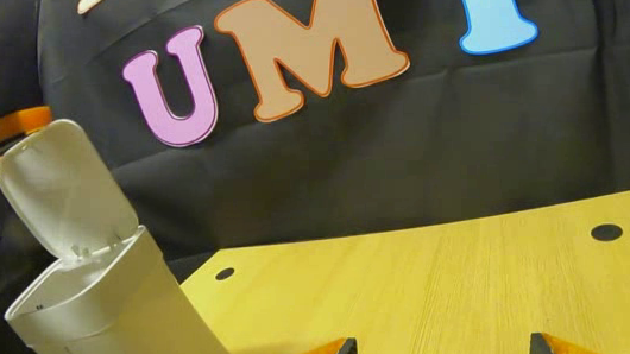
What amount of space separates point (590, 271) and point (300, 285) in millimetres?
511

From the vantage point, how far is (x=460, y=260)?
0.603 m

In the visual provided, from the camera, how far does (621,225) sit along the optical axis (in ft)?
1.640

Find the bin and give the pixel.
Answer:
[102,324]

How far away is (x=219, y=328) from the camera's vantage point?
663mm

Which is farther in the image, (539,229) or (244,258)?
(244,258)

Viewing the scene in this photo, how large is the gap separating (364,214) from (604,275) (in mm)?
559

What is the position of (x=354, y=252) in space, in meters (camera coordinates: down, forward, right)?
(0.173, 0.783, 0.079)

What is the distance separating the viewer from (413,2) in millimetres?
709

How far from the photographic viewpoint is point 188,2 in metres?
0.851

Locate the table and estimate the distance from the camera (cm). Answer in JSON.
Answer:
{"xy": [502, 302], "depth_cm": 45.8}

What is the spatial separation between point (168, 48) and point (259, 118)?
33.9 centimetres

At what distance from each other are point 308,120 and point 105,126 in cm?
64.8

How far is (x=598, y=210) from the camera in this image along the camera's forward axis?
0.575 meters

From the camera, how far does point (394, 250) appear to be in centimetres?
73.3

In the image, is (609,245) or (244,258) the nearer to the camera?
(609,245)

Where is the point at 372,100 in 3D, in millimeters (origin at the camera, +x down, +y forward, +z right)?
(-183, 799, 115)

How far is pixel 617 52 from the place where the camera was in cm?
59.2

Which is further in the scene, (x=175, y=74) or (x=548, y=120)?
(x=175, y=74)
